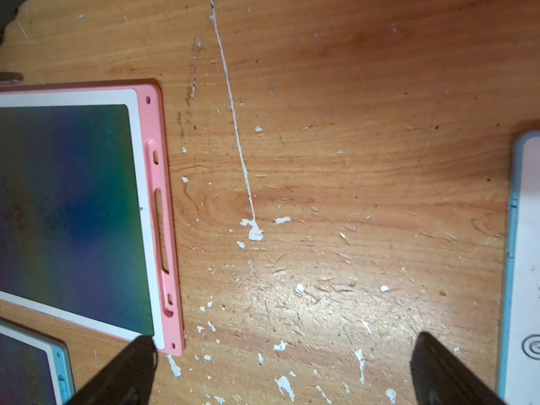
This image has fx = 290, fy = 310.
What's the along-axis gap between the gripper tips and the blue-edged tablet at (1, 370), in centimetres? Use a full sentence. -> The approach-axis offset between the TCP and the blue-edged tablet at (1, 370) is 14.1 cm.
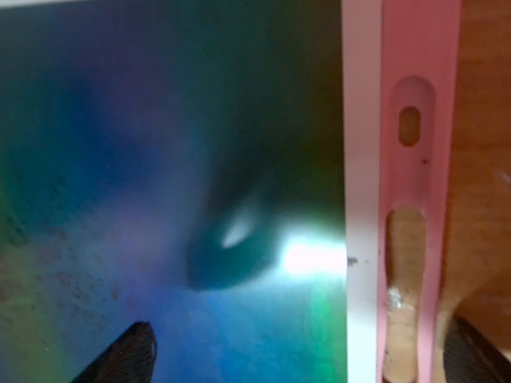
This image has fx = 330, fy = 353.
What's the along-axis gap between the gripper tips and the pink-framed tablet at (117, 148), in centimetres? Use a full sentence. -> The approach-axis offset between the TCP and the pink-framed tablet at (117, 148) is 2.8 cm.
